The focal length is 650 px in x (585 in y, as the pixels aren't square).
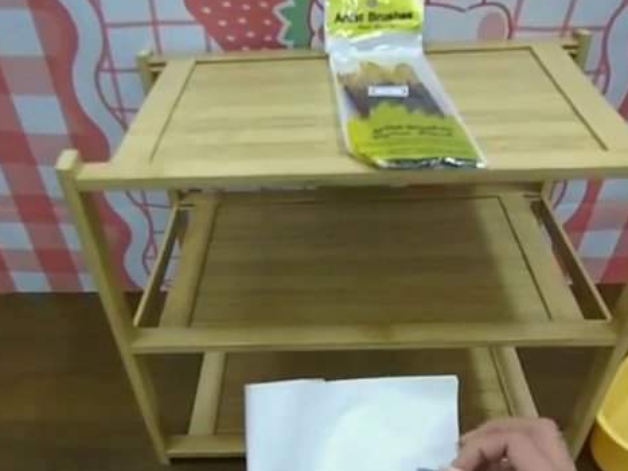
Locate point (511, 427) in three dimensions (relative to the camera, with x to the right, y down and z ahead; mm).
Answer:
(114, 123, 368)

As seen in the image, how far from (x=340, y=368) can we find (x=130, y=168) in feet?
1.074

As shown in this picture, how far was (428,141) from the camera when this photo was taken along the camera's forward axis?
37.2cm

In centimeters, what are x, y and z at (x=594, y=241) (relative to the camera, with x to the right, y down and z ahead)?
(28.3, 0.9, 67.1)

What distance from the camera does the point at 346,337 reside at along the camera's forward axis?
17.46 inches

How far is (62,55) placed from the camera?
1.818ft

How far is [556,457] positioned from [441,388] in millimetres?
77

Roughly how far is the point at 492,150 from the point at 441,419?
0.176 meters

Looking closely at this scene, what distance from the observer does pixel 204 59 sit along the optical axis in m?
0.537

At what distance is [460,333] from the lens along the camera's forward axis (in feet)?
1.473

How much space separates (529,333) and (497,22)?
267mm

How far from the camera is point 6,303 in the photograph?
0.736 meters

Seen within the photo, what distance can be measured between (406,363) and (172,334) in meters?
0.253

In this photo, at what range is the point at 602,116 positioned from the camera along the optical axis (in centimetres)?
41.1

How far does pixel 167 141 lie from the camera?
0.404 meters

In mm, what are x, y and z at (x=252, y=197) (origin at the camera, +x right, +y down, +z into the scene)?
(-58, -38, 628)

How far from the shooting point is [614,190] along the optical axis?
25.88 inches
